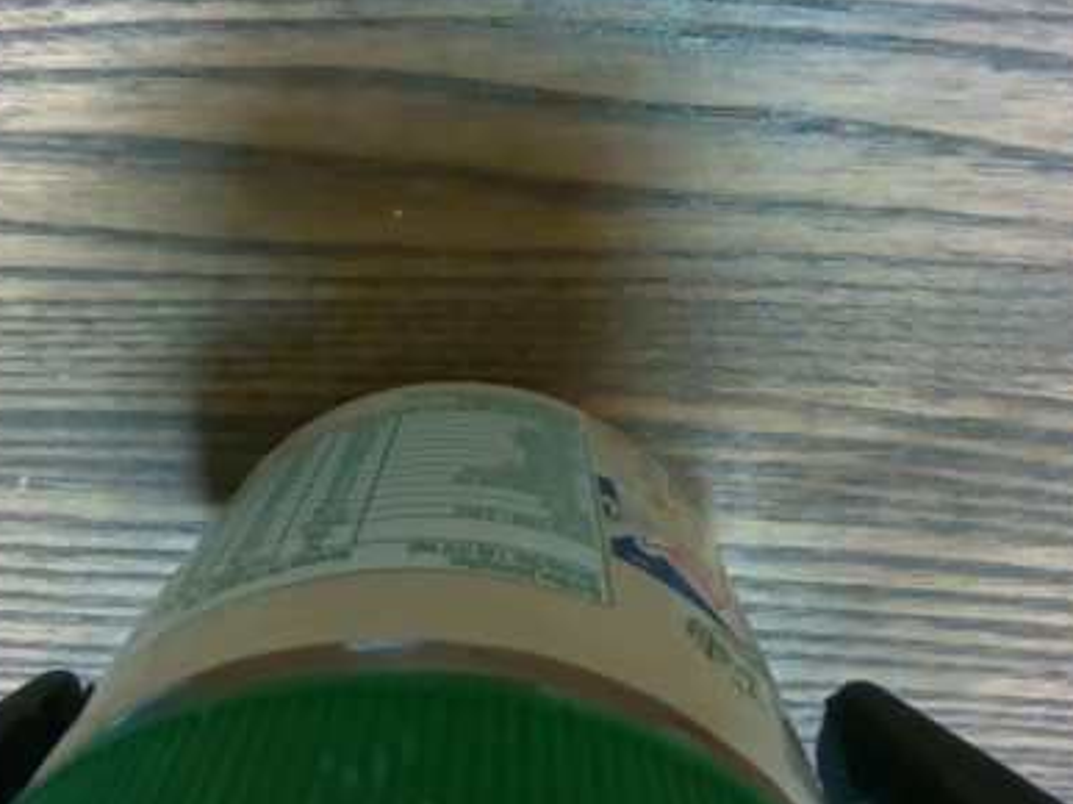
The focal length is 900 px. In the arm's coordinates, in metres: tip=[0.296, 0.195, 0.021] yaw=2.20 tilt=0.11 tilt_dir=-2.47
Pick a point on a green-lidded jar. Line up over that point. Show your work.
Green-lidded jar: at (408, 511)
Where the gripper would land: (483, 586)
Offset right in the picture ≈ -0.007 m
Offset up in the picture ≈ 0.028 m
Picture right, in the arm's axes = (cos(yaw), sin(yaw)) = (cos(2.20), sin(2.20)) = (-0.589, 0.808)
Picture up, in the arm's axes = (-sin(yaw), cos(yaw)) = (-0.808, -0.589)
Move = offset right · picture right + offset up · picture up = -0.007 · (-0.589, 0.808) + 0.028 · (-0.808, -0.589) = (-0.019, -0.022) m
Goal = tip + move = (0.296, 0.195) + (-0.019, -0.022) = (0.277, 0.173) m
Length of the move = √((-0.019)² + (-0.022)²) = 0.029 m
Lined up already (within 0.02 m)? 0.029 ≥ 0.02, so no
